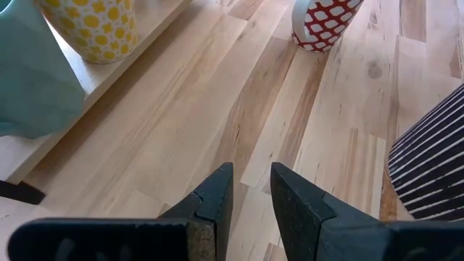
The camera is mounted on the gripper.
1. How far to the left or right of where the gripper is pointing is the teal mug seen at column 42, row 93? I need it in meters.
left: 0.152
2. sideways offset the yellow-dotted mug seen at column 94, row 22 vs gripper
I need it in meters.
left: 0.130
3. How much more forward travel do the fingers need to be level with the teal mug seen at column 42, row 93? I need it in meters.
0.075
4. How far does the hand need to go straight ahead to be even with the yellow-dotted mug seen at column 94, row 22? I need it in meters.
0.123
5. Tell me whether the hand should shift up or down, as the wrist camera sees it, to point at the yellow-dotted mug seen at column 94, row 22.
up
6. Point the gripper at the teal mug seen at column 42, row 93: going by the camera picture, up or down?
up
